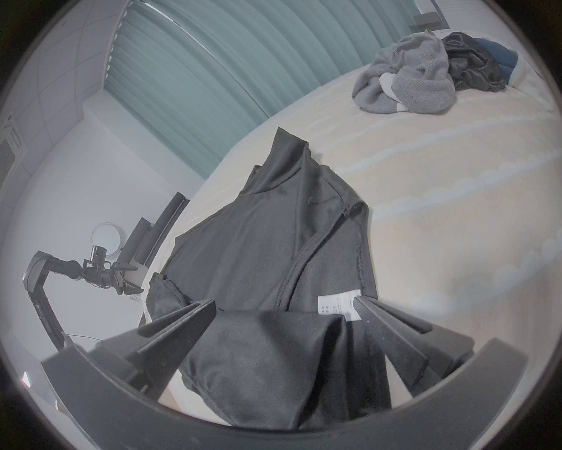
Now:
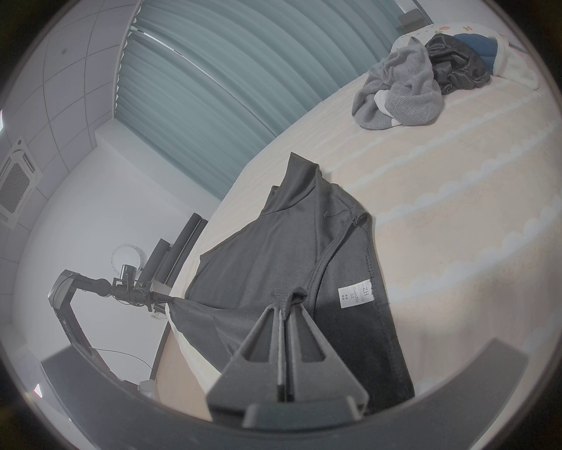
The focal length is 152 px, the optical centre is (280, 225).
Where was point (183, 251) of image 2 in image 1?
[164, 231]
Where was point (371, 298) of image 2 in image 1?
[360, 316]
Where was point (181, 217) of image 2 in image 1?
[164, 196]
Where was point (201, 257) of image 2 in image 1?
[176, 239]
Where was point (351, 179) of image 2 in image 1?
[344, 162]
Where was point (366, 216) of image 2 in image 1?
[361, 207]
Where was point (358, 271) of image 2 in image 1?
[344, 277]
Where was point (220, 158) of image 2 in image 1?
[209, 136]
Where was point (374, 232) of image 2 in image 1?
[370, 228]
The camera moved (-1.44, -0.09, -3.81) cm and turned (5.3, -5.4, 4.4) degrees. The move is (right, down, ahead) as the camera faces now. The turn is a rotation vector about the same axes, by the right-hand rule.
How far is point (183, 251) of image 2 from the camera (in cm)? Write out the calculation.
Match in image 1: (164, 231)
Lens distortion: too large to triangulate
Depth by eye ~ 202.7 cm
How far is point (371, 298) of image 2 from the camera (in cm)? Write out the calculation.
Match in image 1: (360, 316)
Lens distortion: too large to triangulate
Depth by eye ~ 11.0 cm
